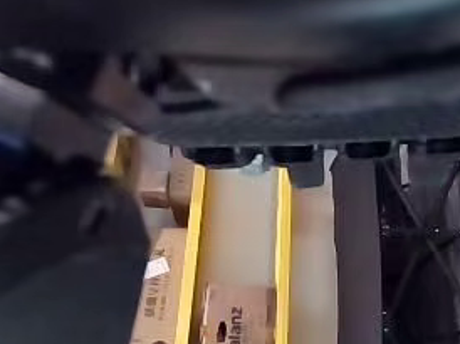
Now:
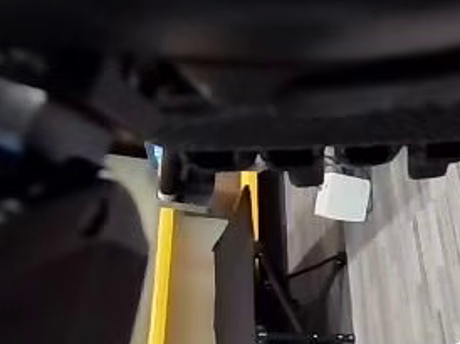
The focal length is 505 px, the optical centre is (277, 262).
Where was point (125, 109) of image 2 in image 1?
on the gripper
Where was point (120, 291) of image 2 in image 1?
on the gripper
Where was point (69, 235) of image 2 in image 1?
on the gripper
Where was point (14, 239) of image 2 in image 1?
on the gripper
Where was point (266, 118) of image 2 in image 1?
on the gripper
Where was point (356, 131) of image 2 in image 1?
on the gripper
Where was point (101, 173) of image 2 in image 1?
on the gripper
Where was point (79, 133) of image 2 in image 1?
on the gripper
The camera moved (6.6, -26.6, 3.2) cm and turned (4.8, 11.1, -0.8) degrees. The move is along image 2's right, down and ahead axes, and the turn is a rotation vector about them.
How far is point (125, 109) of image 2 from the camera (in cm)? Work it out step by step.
In image 1: it moves with the camera, so can't triangulate
Depth by eye ~ 6.0 cm
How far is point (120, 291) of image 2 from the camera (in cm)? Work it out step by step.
In image 1: it moves with the camera, so can't triangulate
Depth by eye ~ 7.5 cm
